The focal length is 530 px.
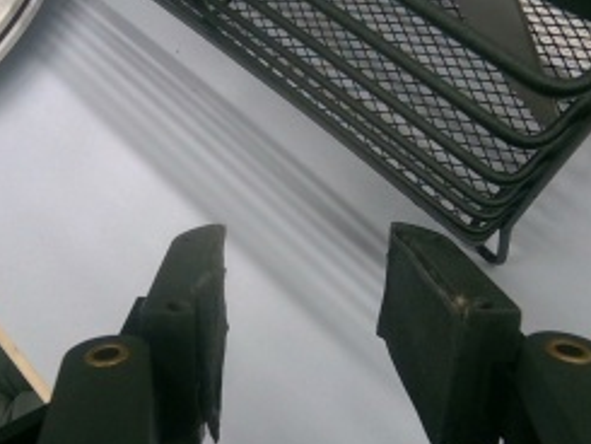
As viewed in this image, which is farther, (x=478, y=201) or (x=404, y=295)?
(x=478, y=201)

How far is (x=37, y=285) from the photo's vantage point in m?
0.19

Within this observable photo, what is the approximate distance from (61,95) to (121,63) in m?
0.03

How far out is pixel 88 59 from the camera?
21.5 cm

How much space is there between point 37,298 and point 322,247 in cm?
11.0

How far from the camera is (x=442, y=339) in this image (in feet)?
0.25

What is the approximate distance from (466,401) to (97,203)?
16.3cm

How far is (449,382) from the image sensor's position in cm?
7.3

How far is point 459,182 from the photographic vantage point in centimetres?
12.8

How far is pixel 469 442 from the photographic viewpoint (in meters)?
0.07

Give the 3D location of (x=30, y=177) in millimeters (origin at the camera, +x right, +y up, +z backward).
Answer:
(-108, 18, -207)

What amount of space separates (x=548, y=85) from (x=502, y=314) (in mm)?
29

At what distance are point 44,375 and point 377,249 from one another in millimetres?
128

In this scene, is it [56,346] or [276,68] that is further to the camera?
[56,346]

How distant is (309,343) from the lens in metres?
0.17

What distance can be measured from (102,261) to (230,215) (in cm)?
5.2

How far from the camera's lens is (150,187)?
0.20m

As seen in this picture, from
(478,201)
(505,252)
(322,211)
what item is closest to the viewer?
(478,201)

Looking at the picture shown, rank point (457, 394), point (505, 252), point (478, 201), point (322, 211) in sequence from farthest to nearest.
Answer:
point (322, 211) → point (505, 252) → point (478, 201) → point (457, 394)

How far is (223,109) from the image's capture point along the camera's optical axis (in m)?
0.20

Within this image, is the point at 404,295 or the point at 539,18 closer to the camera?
the point at 404,295

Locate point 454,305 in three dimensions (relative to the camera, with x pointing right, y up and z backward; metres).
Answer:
(0.021, -0.011, -0.072)

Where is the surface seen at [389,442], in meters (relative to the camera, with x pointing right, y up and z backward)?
(0.028, -0.066, -0.159)
